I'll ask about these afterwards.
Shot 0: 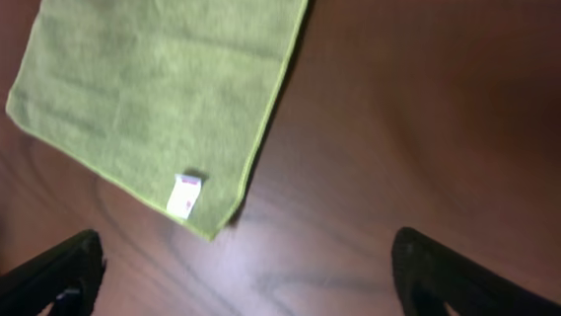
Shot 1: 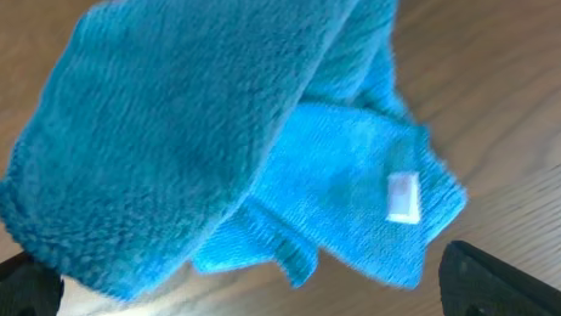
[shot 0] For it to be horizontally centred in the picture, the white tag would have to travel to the right.
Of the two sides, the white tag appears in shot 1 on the right.
